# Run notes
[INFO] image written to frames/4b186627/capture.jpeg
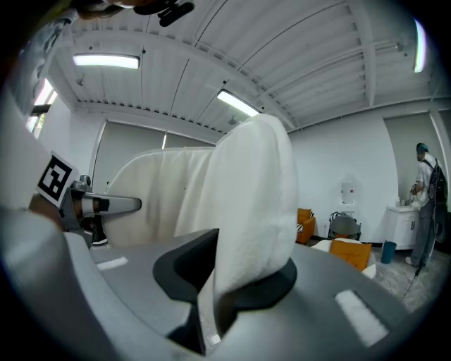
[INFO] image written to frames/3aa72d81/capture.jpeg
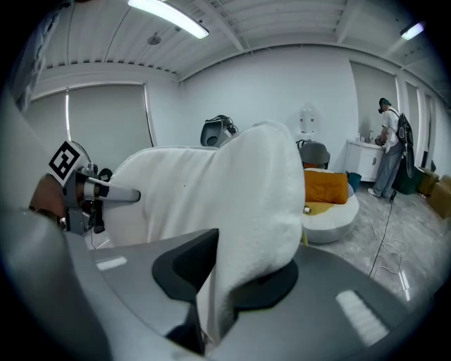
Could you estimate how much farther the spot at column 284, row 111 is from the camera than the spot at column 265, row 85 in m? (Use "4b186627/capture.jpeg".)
~0.52 m
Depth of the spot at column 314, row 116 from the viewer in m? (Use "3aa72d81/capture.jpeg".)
~1.36 m
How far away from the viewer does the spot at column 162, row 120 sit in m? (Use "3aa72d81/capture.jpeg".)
~2.18 m
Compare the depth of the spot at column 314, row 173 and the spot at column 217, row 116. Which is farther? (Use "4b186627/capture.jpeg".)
the spot at column 217, row 116
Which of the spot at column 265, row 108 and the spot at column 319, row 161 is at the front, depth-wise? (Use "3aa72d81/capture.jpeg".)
the spot at column 319, row 161
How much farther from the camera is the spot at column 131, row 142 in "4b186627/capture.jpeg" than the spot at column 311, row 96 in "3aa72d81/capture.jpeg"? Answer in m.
0.81 m
